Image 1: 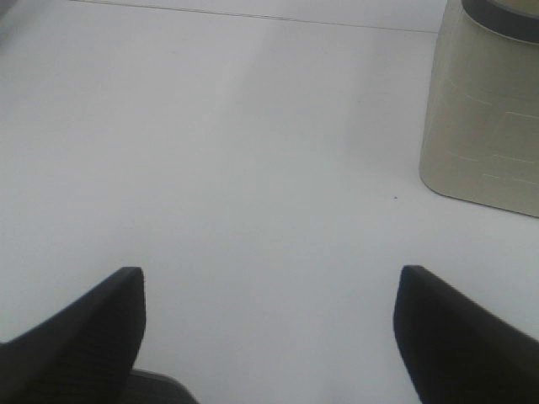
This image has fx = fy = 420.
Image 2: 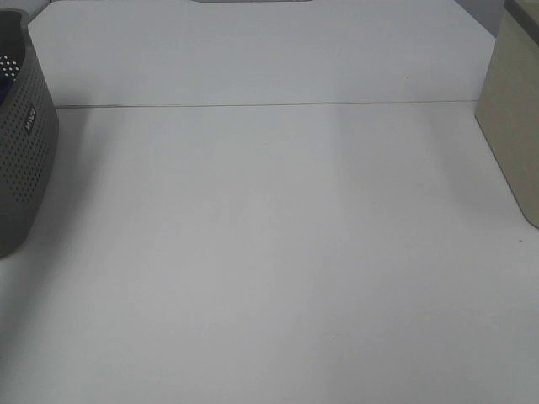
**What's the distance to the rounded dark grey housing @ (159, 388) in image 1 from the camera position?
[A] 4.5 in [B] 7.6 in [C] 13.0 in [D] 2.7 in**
[C] 13.0 in

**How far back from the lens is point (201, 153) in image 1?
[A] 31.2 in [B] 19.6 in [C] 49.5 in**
[B] 19.6 in

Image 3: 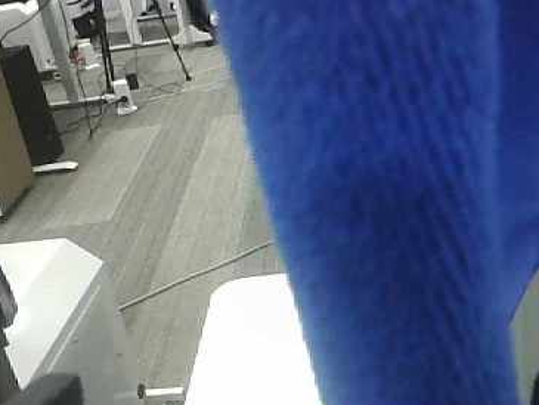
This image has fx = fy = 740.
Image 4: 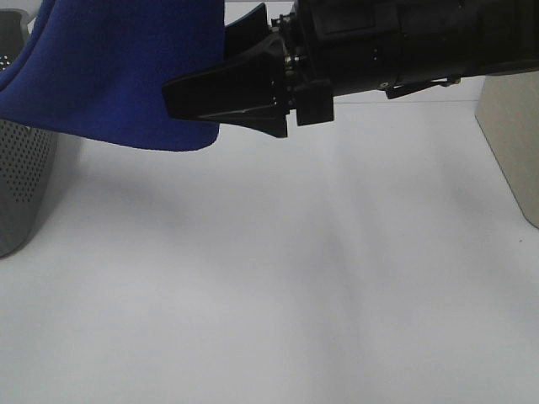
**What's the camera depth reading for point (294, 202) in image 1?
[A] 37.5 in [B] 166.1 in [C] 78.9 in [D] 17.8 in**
[D] 17.8 in

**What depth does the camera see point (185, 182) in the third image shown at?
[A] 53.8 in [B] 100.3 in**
[B] 100.3 in

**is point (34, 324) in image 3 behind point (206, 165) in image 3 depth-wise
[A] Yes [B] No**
[B] No

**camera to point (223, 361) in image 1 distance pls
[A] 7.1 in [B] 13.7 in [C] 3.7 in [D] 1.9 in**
[B] 13.7 in

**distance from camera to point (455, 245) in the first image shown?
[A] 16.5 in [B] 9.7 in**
[A] 16.5 in

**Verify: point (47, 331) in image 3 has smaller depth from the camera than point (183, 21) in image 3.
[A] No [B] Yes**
[B] Yes

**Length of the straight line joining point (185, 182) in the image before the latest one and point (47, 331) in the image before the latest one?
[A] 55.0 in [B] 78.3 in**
[A] 55.0 in

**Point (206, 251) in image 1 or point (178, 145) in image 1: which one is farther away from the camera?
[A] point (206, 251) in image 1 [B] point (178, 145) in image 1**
[B] point (178, 145) in image 1

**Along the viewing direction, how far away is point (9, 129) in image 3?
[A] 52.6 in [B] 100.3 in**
[B] 100.3 in

